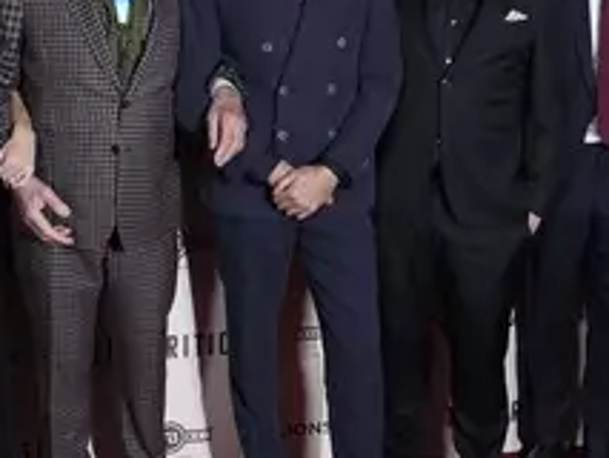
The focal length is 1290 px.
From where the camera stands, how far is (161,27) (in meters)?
3.02

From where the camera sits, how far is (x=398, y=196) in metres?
3.27

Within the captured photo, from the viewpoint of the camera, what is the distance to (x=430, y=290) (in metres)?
3.40

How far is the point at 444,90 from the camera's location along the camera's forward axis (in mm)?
3173

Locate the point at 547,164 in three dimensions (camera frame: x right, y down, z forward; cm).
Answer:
(59, -16, 328)

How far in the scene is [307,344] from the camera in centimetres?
384

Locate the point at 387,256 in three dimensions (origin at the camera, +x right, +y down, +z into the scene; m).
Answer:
(0.21, 0.07, 3.33)

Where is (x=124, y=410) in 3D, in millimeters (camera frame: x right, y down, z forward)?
(-470, 470, 3369)

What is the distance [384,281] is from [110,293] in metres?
0.71

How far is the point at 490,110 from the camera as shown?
3202mm

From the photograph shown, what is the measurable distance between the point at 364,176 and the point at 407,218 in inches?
7.1

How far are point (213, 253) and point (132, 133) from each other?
2.39 ft

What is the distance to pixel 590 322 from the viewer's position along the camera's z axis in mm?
3688

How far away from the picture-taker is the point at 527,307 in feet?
12.0

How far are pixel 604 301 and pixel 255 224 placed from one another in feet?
3.45

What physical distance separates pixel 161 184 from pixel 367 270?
0.55m

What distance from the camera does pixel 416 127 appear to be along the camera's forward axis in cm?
321

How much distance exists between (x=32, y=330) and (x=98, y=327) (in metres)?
0.20
